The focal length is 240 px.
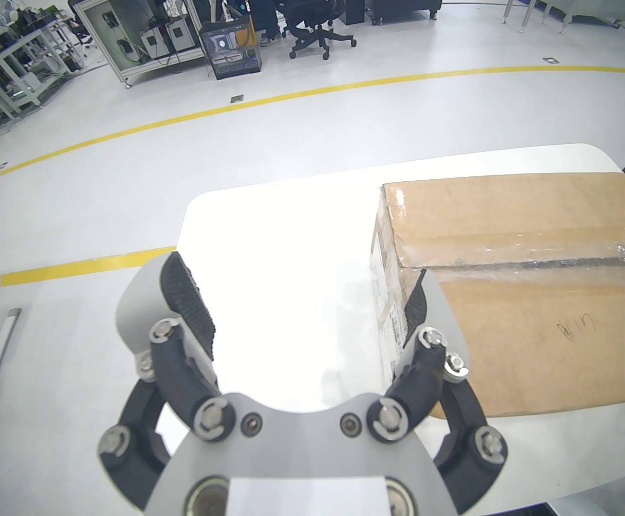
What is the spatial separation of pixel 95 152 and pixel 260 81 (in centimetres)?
161.5

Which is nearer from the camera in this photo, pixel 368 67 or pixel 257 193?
pixel 257 193

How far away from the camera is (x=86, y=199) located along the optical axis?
1.613 meters

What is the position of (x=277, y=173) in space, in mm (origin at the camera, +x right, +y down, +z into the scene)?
(-175, -550, 1471)

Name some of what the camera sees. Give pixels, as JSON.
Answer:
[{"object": "box", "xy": [512, 274]}]

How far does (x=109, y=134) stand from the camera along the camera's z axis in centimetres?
204.3

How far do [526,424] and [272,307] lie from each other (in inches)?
15.00

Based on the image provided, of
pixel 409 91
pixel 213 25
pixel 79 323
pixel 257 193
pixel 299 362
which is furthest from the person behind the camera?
pixel 213 25

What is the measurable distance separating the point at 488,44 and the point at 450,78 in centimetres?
93.4

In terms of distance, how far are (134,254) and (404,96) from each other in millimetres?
2168

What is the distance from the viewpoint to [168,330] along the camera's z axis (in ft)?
0.274

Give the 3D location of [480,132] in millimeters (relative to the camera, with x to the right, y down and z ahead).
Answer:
(1135, -827, 1433)

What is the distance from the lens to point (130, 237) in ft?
4.479

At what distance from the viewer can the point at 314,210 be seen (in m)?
0.489

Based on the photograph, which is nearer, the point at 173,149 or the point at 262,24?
the point at 173,149

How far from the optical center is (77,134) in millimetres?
2171

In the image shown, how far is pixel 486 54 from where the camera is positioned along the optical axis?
193.2 cm

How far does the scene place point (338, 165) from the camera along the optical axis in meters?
1.440
